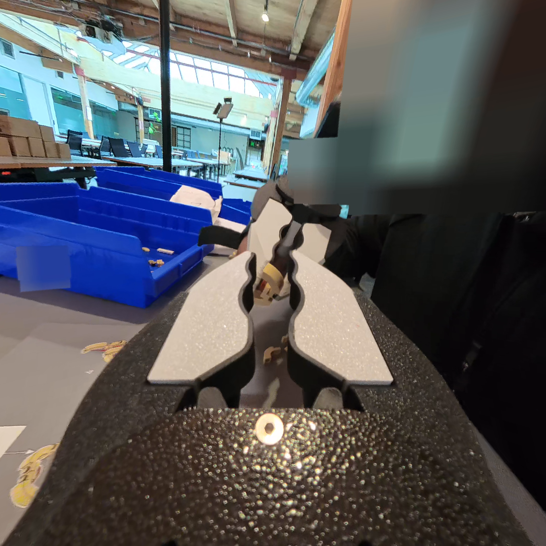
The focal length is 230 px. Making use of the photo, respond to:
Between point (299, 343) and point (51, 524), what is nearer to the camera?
point (51, 524)

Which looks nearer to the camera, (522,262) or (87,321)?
(522,262)

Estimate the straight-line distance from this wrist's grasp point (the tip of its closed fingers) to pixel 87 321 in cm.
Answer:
25.5

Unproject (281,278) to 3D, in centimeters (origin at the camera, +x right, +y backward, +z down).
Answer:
(0.6, -15.1, 0.4)

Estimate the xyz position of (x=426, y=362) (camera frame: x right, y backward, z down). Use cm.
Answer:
(4.5, -6.8, 2.6)

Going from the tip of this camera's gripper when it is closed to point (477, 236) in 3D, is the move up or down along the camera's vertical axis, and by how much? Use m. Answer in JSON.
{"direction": "up", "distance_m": 0.028}

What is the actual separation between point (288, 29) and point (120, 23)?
308.8 centimetres

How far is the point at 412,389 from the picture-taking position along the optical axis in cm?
6.1

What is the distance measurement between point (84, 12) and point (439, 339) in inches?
280.12

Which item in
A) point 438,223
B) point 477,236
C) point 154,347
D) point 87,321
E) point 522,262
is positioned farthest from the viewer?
point 438,223

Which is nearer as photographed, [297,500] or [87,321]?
[297,500]

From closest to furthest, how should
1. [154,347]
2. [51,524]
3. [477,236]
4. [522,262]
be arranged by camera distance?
[51,524]
[154,347]
[522,262]
[477,236]

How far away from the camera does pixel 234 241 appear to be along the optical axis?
23.2 centimetres

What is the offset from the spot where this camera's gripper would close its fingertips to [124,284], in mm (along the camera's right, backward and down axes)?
(-182, -139, 25)

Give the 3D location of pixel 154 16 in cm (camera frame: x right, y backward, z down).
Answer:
(-219.3, -424.1, -475.2)

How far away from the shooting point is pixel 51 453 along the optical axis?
15.0 cm

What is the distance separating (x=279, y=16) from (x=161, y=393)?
5823mm

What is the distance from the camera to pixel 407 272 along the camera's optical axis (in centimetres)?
33.5

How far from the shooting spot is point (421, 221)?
31.9 centimetres

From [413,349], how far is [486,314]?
22.3 cm

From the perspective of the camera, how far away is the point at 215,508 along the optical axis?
0.039 metres

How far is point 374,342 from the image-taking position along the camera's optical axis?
0.073 m

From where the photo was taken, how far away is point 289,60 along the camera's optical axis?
470.8cm

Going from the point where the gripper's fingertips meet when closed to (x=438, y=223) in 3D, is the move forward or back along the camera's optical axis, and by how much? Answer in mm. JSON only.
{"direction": "forward", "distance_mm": 150}

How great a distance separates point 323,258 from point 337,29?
75.90 inches

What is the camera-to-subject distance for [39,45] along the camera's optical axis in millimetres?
4865

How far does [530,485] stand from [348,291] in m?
0.254
